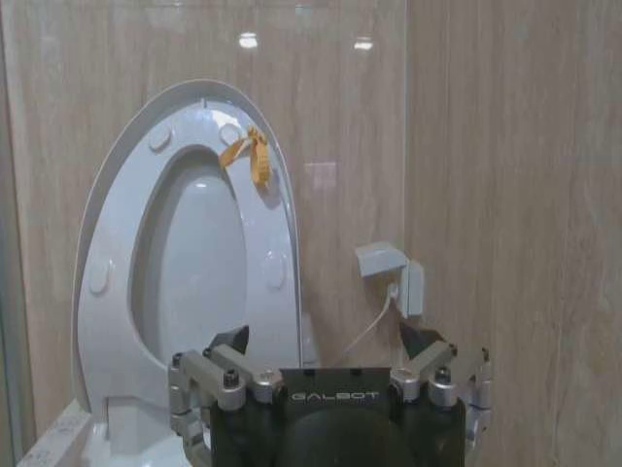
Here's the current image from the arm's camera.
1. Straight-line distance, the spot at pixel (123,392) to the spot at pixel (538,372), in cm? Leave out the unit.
64.3
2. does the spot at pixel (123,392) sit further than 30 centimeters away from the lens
Yes
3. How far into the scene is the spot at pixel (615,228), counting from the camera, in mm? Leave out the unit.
299
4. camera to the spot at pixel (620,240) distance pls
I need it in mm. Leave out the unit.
295
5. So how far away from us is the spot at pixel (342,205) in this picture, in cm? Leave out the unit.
88.8
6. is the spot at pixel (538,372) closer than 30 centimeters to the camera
No
